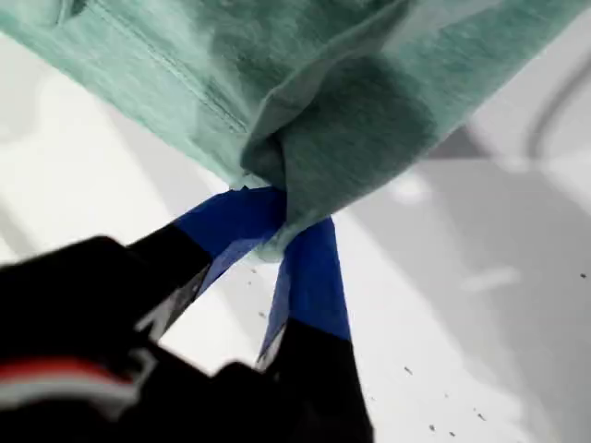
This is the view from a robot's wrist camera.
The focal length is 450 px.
How far off is the spot at pixel [243, 331] from whoever took this picture, in centimetres? Number only. 23.5
Camera distance of the spot at pixel [393, 232], in centimetres? Number only. 15.5
Would you say the spot at pixel [395, 217] or the spot at pixel [475, 124] is farther from the camera? spot at pixel [395, 217]
How much distance separates the camera from the spot at pixel [577, 194], in centimetres? Number only. 12.0
how far away is the spot at pixel [536, 84] from the camera in this shot
Answer in centimetres. Number only. 11.1
What's the range from the camera to the spot at pixel [357, 256], in centimetres? Number only. 16.9
Tell me how far it is between the spot at pixel [395, 217] and the spot at pixel [536, 84]. Answer in centimetres. Number only. 5.7
